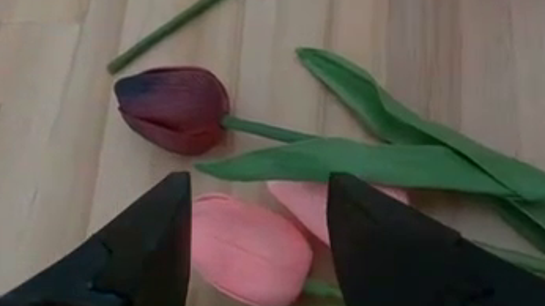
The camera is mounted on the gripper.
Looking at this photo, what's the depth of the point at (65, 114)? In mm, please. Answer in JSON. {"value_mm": 219}
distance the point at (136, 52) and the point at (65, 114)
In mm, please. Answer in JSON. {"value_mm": 42}
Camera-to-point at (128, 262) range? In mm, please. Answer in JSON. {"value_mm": 67}
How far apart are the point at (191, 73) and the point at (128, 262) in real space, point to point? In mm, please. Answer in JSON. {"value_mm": 134}
